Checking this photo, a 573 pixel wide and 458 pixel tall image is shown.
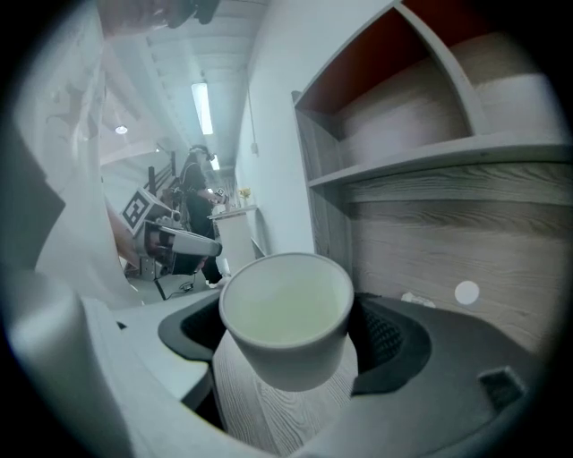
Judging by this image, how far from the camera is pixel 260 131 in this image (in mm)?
1030

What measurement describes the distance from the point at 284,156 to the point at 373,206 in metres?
0.60

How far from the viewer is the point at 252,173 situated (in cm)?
160.9

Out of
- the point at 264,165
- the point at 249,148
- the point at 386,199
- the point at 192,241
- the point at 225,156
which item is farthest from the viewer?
the point at 225,156

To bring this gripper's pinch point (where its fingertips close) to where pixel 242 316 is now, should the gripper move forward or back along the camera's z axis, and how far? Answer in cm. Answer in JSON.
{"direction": "back", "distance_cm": 3.4}

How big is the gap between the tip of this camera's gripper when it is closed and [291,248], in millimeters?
799

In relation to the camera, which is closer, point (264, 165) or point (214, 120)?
point (264, 165)

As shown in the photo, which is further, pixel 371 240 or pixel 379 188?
pixel 371 240

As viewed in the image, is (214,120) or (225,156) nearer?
(214,120)

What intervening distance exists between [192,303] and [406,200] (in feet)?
1.17

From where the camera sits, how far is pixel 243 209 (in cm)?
120.6

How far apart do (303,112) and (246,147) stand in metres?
1.73

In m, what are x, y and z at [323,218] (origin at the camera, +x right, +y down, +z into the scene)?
(0.095, -0.020, 0.339)

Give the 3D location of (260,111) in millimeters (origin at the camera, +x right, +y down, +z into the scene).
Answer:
(-220, -987, 933)

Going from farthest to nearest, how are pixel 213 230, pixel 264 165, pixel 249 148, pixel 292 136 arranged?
pixel 249 148 > pixel 213 230 > pixel 264 165 > pixel 292 136

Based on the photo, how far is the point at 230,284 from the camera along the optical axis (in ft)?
0.30

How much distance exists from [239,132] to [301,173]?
88.66 inches

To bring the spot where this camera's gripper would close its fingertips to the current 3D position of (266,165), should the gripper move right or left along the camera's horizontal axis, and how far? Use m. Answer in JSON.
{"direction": "left", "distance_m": 0.163}

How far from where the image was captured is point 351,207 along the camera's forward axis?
0.36 m

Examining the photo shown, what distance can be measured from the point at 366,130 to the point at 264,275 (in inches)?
14.92

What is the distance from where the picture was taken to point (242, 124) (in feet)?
5.79

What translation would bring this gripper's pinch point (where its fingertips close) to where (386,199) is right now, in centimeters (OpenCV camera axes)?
(22.9, -11.3, 15.2)

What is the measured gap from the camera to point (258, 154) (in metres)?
1.23

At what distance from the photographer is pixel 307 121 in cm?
29.8

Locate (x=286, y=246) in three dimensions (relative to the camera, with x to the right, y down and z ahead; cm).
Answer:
(0.1, 14.6, 97.4)

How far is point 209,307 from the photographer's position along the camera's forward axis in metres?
0.07

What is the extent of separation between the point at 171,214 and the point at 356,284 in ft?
1.76
